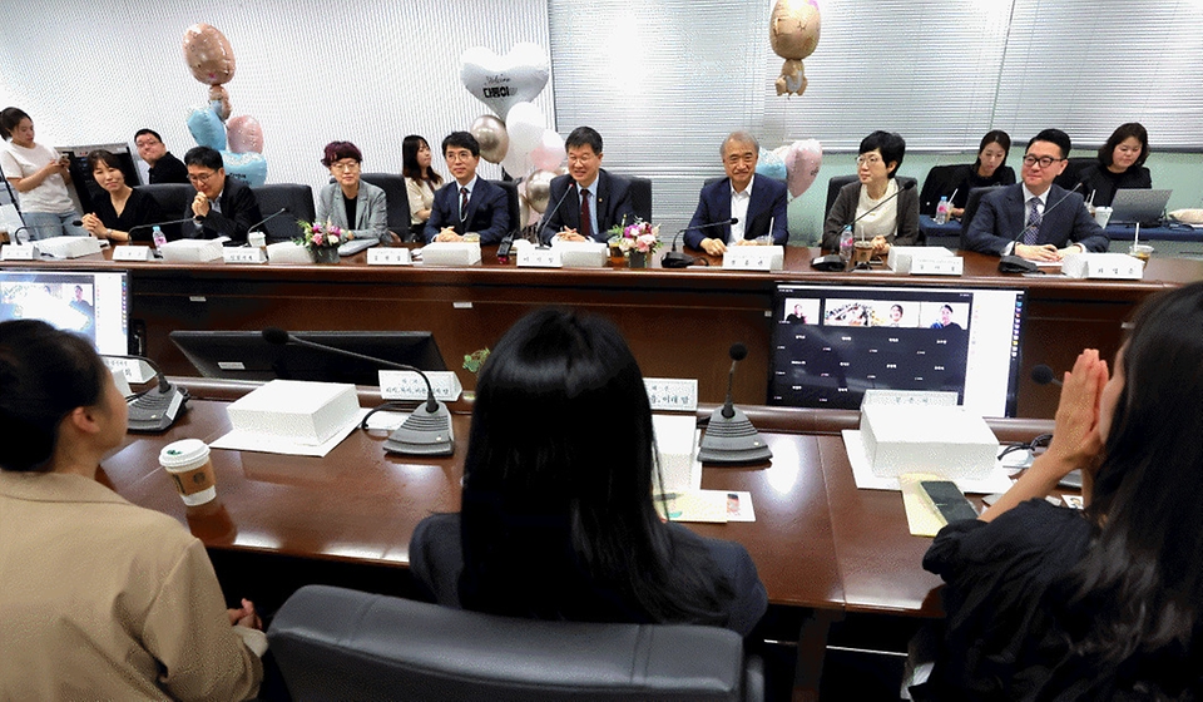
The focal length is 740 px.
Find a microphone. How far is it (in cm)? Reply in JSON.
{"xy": [419, 421], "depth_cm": 134.2}
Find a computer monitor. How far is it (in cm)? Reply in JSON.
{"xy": [306, 359], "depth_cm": 145.0}
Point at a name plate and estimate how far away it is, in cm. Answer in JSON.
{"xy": [417, 386], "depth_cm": 142.8}
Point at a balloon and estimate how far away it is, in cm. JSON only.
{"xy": [505, 75], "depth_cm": 359.5}
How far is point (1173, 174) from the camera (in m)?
3.823
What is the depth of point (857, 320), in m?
1.429
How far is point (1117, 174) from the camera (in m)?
3.403
